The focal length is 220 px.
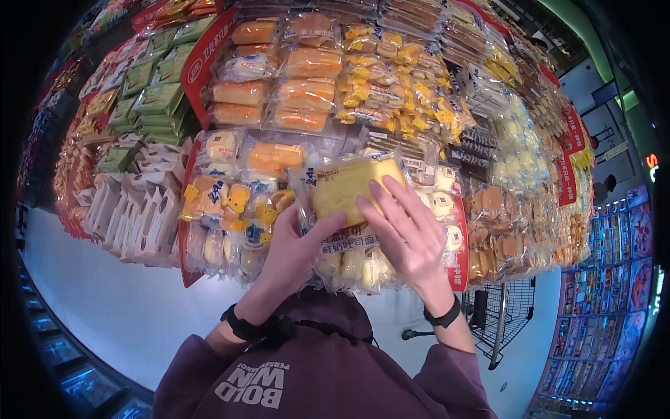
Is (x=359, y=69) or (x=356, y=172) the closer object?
(x=356, y=172)

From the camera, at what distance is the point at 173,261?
288mm

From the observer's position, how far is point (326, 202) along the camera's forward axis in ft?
0.752

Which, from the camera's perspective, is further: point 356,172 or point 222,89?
point 222,89

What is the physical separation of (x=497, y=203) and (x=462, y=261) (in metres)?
0.160

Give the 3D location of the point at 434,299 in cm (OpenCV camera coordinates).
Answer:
(12.9, 11.8, 27.0)

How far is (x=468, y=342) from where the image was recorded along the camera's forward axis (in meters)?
0.283

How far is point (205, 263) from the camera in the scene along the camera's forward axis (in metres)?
0.328

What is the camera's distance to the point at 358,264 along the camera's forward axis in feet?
1.283

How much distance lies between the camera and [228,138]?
312 millimetres

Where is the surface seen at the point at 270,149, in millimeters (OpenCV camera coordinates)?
(-122, -111, 335)

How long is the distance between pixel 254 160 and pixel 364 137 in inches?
8.19

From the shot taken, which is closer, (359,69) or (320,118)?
(359,69)

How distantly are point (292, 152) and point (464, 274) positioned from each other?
441mm

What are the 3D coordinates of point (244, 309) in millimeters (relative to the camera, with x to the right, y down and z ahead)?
(-122, 116, 229)

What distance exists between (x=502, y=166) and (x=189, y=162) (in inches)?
26.63

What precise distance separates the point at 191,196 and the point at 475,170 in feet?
2.029

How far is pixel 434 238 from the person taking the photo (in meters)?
0.214

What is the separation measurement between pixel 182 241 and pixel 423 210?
0.381 meters

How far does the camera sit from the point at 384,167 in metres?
0.241

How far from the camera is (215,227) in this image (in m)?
0.341
